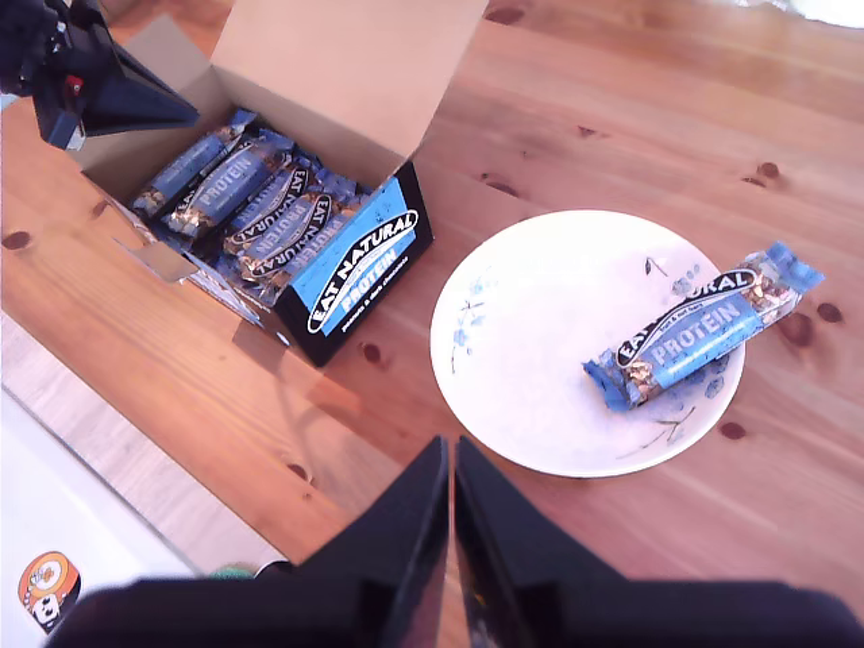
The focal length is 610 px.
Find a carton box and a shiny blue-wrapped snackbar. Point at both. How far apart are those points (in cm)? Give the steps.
Carton box: at (346, 74), depth ≈ 45.0 cm
Shiny blue-wrapped snackbar: at (758, 293), depth ≈ 35.2 cm
Difference in the image plane ≈ 30.1 cm
Depth difference = 45.0 - 35.2 = 9.8 cm
Total distance = √(difference in the image plane² + depth difference²) = √(30.1² + 9.8²) = 31.7 cm
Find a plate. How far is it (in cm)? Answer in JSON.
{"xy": [562, 284], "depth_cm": 44.1}
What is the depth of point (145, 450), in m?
0.443
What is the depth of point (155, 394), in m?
0.467
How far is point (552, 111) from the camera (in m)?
0.548
